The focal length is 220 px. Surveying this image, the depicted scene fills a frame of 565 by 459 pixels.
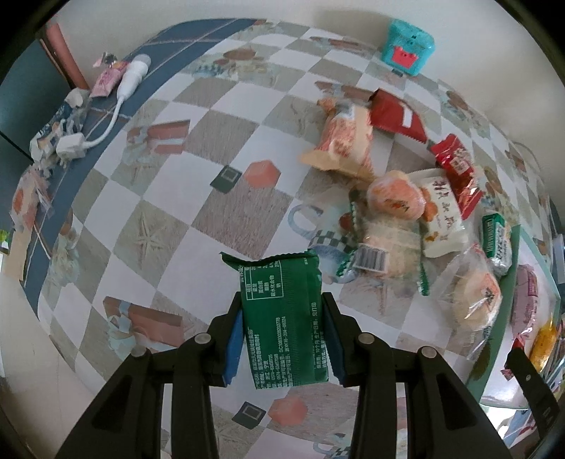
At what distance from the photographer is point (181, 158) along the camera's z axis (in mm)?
188

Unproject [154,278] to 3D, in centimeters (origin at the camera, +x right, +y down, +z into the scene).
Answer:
(-10.8, 3.0, 16.1)

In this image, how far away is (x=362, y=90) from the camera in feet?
0.72

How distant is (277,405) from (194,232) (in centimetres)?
15.8

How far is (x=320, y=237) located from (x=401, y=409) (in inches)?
7.24

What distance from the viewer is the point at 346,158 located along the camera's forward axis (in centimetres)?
15.6

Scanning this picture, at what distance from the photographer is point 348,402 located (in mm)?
140

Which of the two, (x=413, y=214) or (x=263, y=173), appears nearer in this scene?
(x=413, y=214)

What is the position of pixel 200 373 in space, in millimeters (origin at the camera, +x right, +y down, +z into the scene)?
(-27, 43, 59)

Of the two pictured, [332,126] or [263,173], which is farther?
[263,173]

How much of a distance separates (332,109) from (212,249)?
0.550 ft

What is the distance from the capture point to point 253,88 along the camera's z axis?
213 millimetres

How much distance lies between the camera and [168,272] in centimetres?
16.2

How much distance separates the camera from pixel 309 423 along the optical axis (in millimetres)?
134

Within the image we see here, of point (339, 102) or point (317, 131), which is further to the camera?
point (317, 131)

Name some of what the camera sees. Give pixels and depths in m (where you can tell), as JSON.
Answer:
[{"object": "teal toy box", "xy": [405, 46]}, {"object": "green snack packet", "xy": [283, 318], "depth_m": 0.102}]

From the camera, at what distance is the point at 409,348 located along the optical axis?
15.1cm

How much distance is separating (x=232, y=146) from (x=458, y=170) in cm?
22.8
